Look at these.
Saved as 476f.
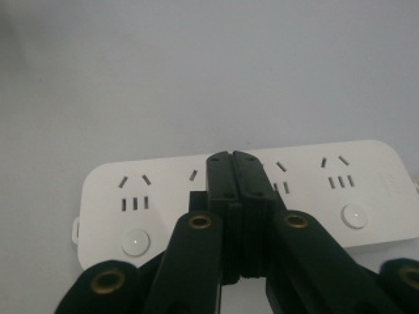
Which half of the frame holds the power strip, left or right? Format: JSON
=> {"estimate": "right"}
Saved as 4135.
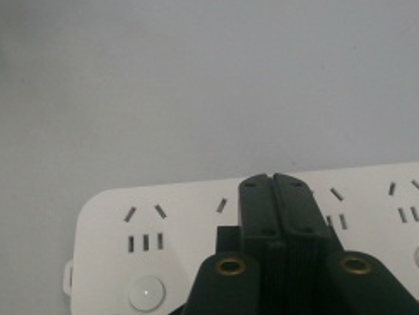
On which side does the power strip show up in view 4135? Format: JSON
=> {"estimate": "right"}
